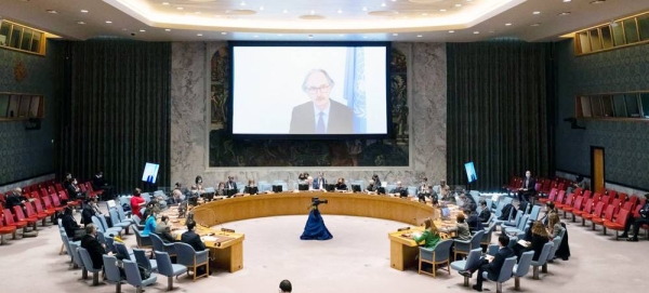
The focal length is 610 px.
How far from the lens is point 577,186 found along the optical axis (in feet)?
59.8

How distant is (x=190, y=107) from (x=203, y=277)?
11.3 metres

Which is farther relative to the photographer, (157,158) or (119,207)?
(157,158)

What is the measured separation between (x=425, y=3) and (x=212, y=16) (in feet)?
21.6

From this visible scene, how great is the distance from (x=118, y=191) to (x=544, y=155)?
605 inches

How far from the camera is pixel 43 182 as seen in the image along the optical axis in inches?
786

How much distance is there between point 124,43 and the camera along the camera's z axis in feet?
69.6

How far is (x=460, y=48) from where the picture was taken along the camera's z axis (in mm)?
21875

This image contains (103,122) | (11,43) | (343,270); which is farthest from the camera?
(103,122)

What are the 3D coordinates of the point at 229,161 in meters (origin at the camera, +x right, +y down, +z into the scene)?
(-3.36, 0.54, 21.52)

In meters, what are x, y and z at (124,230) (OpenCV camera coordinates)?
(-4.97, 2.10, 15.08)

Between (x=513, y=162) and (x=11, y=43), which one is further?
(x=513, y=162)

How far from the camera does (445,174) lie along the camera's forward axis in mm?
21953

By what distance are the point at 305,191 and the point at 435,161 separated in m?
5.80

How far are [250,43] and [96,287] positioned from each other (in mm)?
12345

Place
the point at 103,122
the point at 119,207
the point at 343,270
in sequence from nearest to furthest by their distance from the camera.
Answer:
1. the point at 343,270
2. the point at 119,207
3. the point at 103,122

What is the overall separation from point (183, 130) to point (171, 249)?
10.7 metres

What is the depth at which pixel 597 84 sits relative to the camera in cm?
1903

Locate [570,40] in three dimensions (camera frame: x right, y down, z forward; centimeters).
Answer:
(840, -362, 2069)

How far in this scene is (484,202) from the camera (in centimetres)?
1376

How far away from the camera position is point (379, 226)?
16547mm

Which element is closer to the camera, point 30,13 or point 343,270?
point 343,270

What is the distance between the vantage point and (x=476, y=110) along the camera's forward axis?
21.9 metres
